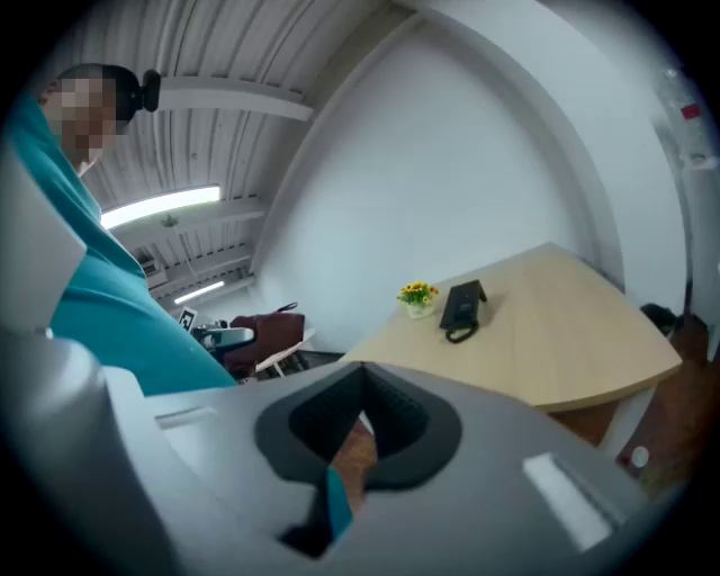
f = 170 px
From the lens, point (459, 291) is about 0.6 m away.
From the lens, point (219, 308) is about 3.8 m away.
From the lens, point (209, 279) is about 3.8 m away.
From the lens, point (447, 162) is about 0.9 m away.
